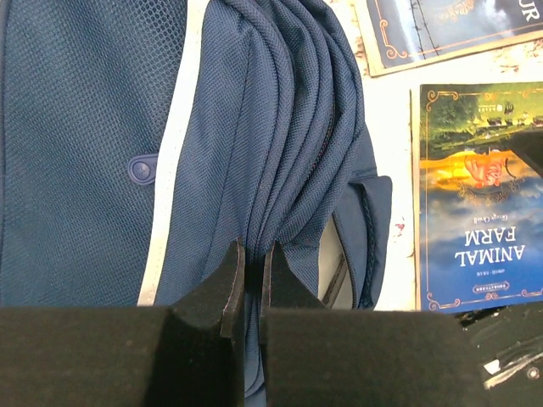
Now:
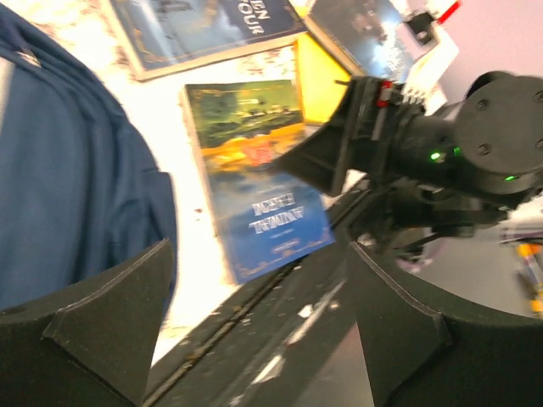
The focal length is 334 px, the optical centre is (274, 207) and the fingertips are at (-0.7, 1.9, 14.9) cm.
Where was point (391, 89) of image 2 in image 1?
out of view
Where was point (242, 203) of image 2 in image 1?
[452, 228]
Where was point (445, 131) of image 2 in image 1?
out of view
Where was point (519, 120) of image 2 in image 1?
out of view
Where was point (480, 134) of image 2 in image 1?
out of view
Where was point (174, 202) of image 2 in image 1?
[391, 209]
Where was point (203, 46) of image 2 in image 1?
[456, 38]
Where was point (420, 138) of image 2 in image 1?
out of view
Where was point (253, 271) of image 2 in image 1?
[443, 306]
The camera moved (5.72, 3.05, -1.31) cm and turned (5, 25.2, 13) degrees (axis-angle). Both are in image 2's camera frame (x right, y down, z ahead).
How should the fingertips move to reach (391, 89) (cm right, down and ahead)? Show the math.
Match in image 1: out of view, so can't triangulate
Estimated depth: about 26.6 cm
Right of the camera = (x - centre x) * depth / focal length = (391 - 274) * 26.6 / 334 = 9.3 cm
Down from the camera = (y - centre y) * depth / focal length = (89 - 207) * 26.6 / 334 = -9.4 cm
Offset = (right, down, depth) - fingertips = (9.3, -9.4, 26.6) - (-0.7, 1.9, 14.9) = (10.0, -11.3, 11.7) cm
Between the fingers? no
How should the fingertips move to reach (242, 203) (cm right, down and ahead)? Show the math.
Match in image 1: (452, 228)
Lens distortion: small
Without the rotation = (452, 228) rotated by (-5, -25.2, -13) degrees = (295, 233)
Disparity in x = 295 - 242 = 53 px
Pixels from centre = 295 - 274 = 21 px
Depth = (focal length * move right - pixels from centre * move ahead) / disparity = (334 * 5.72 - 21 * (-1.31)) / 53 = (1910.48 - (-27.51)) / 53 = 1937.99 / 53 = 36.6 cm
Right of the camera = (x - centre x) * depth / focal length = (242 - 274) * 36.6 / 334 = -3.5 cm
Down from the camera = (y - centre y) * depth / focal length = (203 - 207) * 36.6 / 334 = -0.4 cm
Offset = (right, down, depth) - fingertips = (-3.5, -0.4, 36.6) - (-0.7, 1.9, 14.9) = (-2.8, -2.3, 21.7) cm
Between the fingers? no
